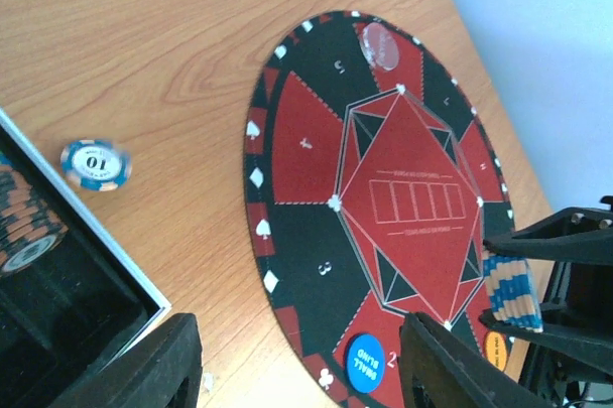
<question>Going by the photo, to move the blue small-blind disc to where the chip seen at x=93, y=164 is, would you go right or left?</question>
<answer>left</answer>
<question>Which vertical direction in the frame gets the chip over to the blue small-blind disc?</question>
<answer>down</answer>
